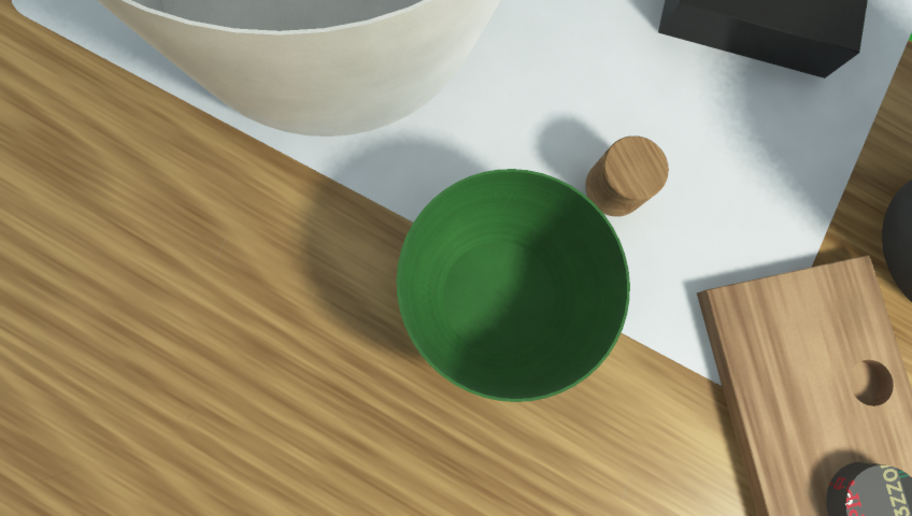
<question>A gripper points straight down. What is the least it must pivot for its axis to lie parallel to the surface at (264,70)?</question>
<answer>7°.</answer>
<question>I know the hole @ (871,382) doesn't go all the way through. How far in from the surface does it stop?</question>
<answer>10 millimeters.</answer>
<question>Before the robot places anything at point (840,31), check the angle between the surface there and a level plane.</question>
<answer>0°.</answer>
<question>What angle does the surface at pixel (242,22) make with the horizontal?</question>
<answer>0°.</answer>
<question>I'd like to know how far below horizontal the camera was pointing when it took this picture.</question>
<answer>79°.</answer>
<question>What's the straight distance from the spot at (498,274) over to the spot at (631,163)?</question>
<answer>79 millimeters.</answer>
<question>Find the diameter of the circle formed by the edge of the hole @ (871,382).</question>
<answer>21 millimeters.</answer>
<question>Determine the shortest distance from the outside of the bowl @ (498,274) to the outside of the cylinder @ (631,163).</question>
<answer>19 millimeters.</answer>
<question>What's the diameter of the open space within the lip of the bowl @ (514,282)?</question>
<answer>93 millimeters.</answer>
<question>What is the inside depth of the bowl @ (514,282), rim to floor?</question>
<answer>47 millimeters.</answer>
